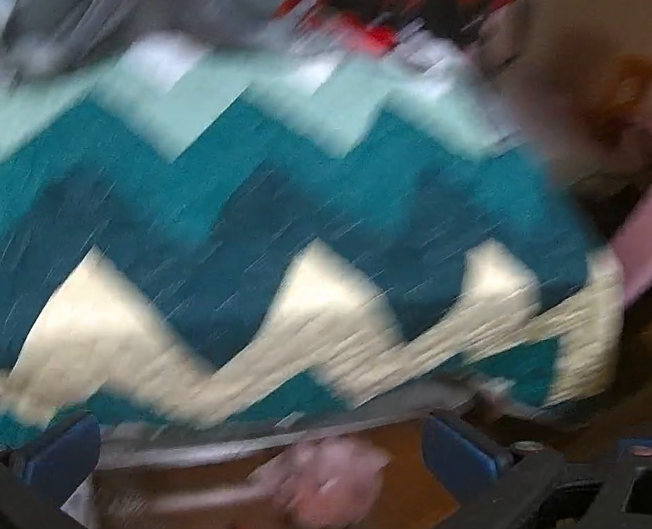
Query: Give the 3D distance separating point column 179, row 18 and point column 270, row 397.
Result: 378 millimeters
Query: Farther one, point column 270, row 397 or point column 179, row 18?
Result: point column 179, row 18
Query: how much behind point column 319, row 265 is point column 326, row 22
Result: 198 millimeters
